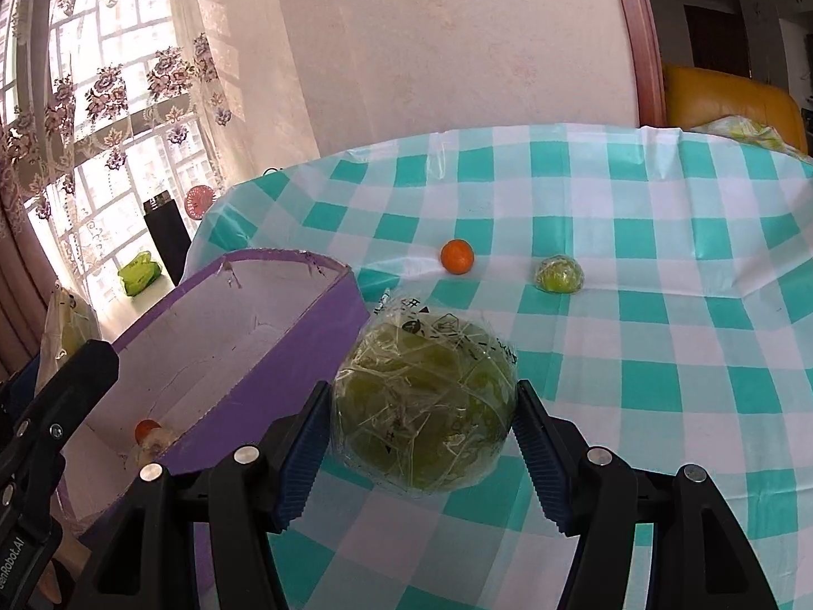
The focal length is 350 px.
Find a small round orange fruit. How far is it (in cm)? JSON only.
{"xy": [455, 255], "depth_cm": 43.9}
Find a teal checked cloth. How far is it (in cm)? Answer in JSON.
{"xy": [711, 341], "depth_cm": 25.5}
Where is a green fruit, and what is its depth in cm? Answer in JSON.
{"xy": [424, 389], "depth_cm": 8.8}
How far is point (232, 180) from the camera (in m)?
1.072
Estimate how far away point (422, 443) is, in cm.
8.6
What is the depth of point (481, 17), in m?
0.632
